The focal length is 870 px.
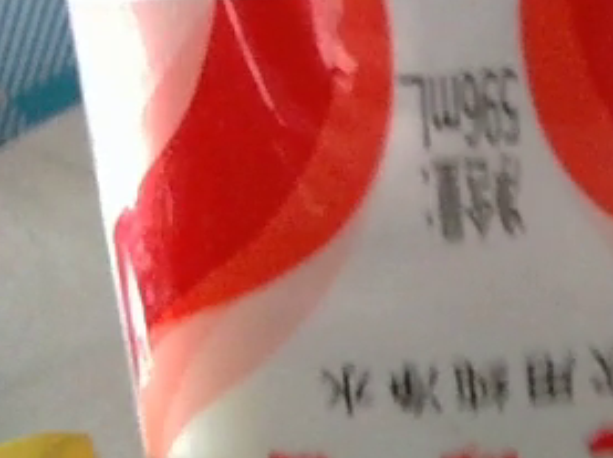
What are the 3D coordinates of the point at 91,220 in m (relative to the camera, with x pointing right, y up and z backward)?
(-0.139, 0.007, -0.609)

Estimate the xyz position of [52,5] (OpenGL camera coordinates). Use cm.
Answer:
(-19.1, 17.2, -69.0)

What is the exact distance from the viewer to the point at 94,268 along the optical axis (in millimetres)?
584

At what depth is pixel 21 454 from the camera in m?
0.091

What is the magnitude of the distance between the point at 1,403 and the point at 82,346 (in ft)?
0.177

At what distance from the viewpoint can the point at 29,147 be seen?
2.206 feet

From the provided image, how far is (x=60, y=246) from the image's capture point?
60.6 cm

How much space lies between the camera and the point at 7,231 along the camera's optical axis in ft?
2.066

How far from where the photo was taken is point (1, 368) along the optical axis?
1.853 feet

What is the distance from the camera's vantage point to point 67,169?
2.121 ft

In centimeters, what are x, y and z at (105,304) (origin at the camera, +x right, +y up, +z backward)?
(-12.0, -4.4, -56.4)

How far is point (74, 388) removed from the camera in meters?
0.537

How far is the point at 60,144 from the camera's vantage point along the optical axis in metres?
0.663
